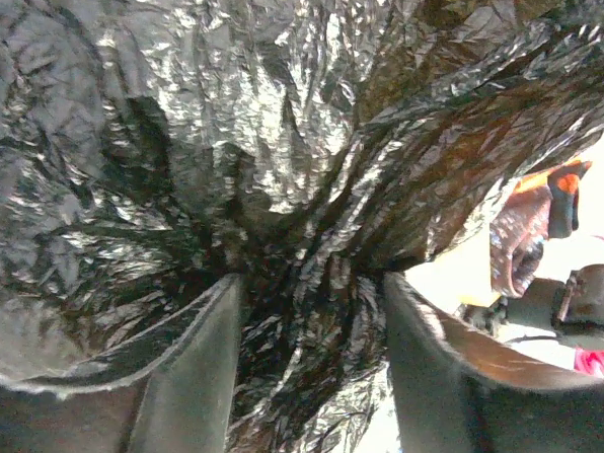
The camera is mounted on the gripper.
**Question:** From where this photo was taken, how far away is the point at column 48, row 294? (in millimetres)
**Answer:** Looks like 135mm.

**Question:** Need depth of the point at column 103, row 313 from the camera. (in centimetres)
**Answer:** The depth is 13.8cm.

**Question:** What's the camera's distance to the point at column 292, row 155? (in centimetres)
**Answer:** It's 13.4cm away.

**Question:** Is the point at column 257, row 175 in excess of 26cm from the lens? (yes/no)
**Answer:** no

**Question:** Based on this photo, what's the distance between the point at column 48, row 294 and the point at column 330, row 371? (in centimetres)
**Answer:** Roughly 9.1cm in a straight line.

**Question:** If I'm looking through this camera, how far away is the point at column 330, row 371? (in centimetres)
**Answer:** Roughly 14.2cm.

